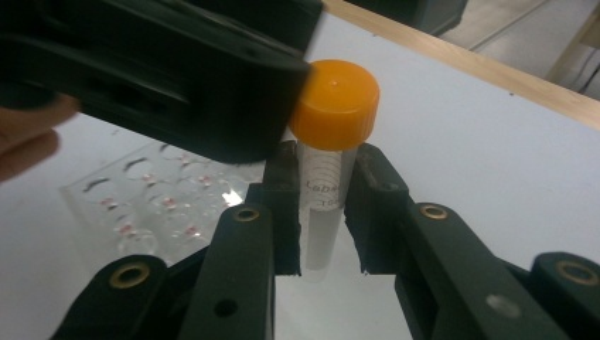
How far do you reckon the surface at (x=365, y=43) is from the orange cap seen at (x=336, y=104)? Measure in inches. Looks like 16.5 in.
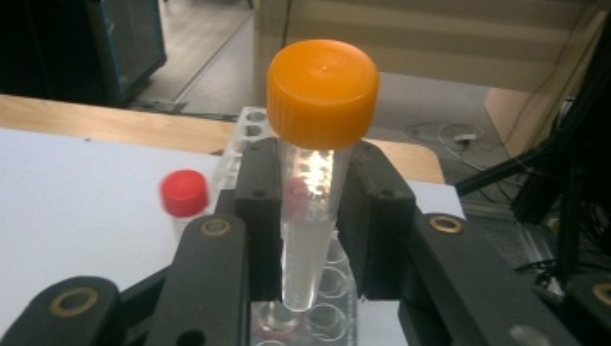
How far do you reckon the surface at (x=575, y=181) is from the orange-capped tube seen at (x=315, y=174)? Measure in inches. Looks like 54.7 in.
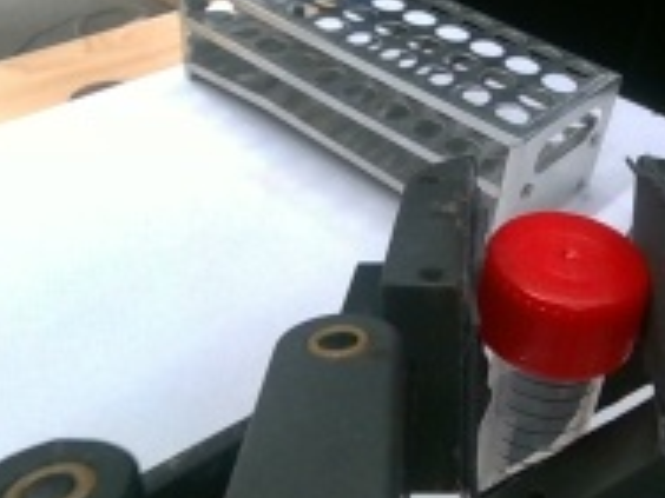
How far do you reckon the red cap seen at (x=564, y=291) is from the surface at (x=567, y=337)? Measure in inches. Looks like 0.2 in.
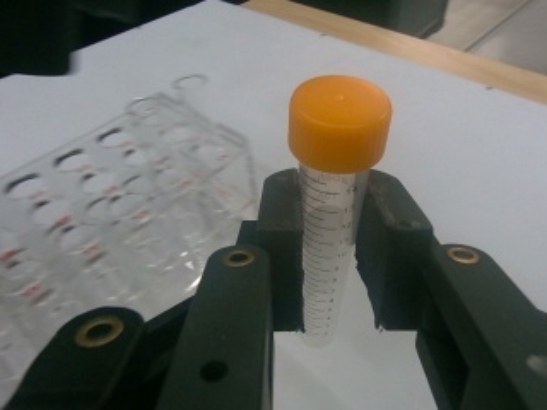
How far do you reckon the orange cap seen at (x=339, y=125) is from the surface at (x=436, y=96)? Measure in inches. Looks like 12.7 in.
